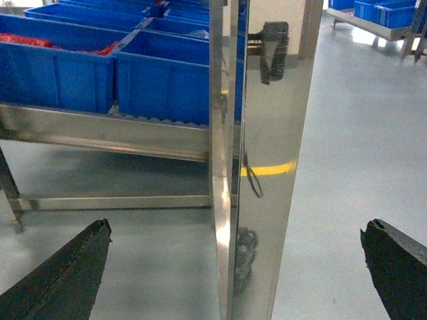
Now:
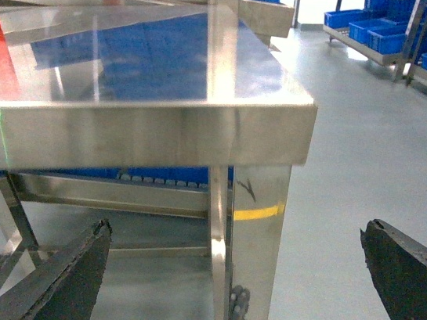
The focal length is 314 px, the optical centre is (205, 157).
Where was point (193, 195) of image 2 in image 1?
[192, 133]
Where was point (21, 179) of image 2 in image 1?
out of view
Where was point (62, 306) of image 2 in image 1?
on the gripper
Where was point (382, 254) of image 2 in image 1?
on the gripper
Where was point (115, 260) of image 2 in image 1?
[105, 212]
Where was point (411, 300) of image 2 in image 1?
on the gripper
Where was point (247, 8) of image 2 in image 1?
out of view
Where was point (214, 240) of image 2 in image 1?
[216, 177]
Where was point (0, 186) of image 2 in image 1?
out of view
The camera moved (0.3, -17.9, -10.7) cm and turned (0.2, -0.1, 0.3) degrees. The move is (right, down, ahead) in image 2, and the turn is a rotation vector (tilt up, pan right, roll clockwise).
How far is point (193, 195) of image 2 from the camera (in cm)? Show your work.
In image 1: (192, 133)
Lens distortion: small
Corrected for the turn = (192, 133) rotated by (-0.2, 0.1, -0.3) degrees = (192, 134)
Disparity in y = 134 − 195 = -61 px
Pixels from centre = 134 − 157 = -23 px
Depth = (focal length × move down − pixels from centre × move ahead) ÷ disparity = (314 × (-17.9) − (-23) × (-10.7)) ÷ (-61) = (-5620.6 − 246.1) ÷ (-61) = -5866.7 ÷ (-61) = 96.2 cm
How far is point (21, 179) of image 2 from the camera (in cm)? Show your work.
In image 1: out of view, so can't triangulate
Depth ≈ 92.8 cm
